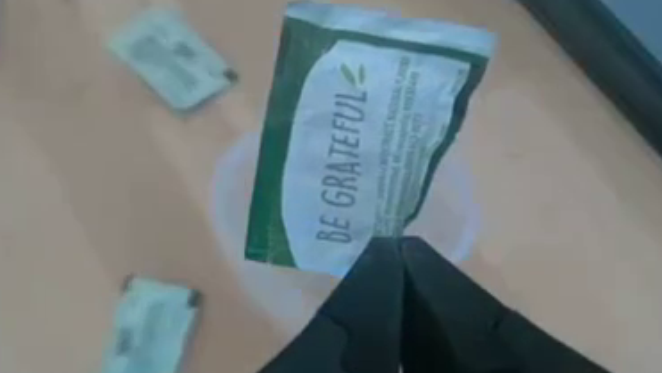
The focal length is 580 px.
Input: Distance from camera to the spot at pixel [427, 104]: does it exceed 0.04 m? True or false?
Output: true
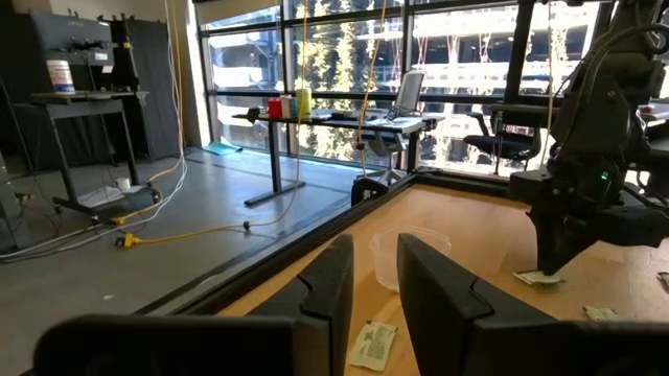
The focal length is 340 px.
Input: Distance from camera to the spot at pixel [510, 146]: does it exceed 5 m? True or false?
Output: false
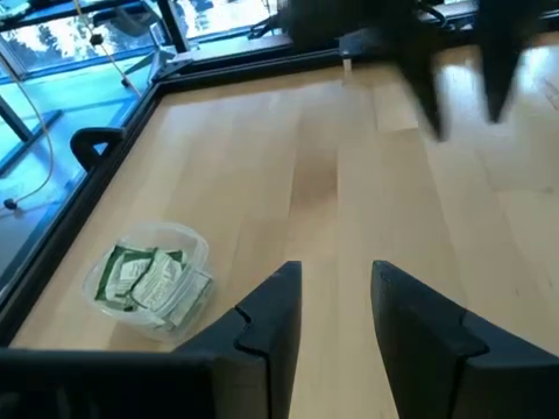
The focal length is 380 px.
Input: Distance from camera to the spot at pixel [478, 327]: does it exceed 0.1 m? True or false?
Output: false
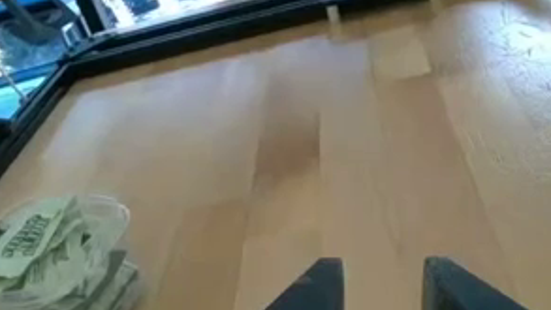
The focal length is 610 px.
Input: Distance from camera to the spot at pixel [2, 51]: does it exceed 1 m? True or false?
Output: true
